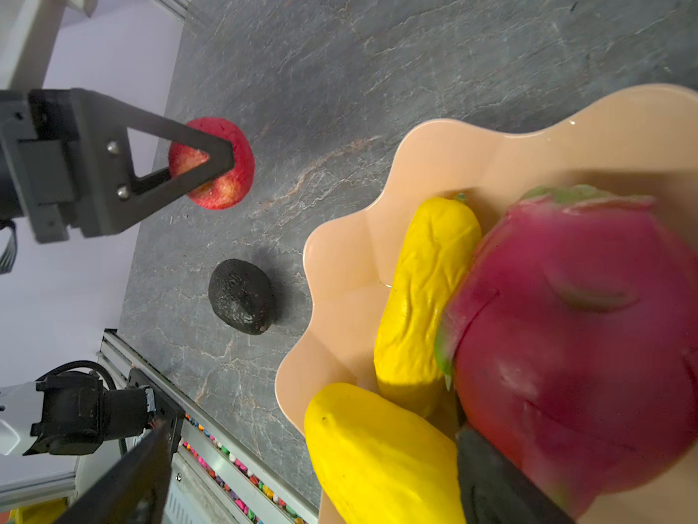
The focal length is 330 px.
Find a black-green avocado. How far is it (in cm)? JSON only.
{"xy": [240, 286], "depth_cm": 32.2}
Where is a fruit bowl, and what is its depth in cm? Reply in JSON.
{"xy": [653, 140], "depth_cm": 12.6}
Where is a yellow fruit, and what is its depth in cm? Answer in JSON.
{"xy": [384, 458], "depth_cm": 14.2}
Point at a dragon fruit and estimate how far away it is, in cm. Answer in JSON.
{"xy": [577, 344], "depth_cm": 10.2}
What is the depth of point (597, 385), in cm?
10.0
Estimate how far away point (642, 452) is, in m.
0.099
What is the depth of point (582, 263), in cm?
10.6
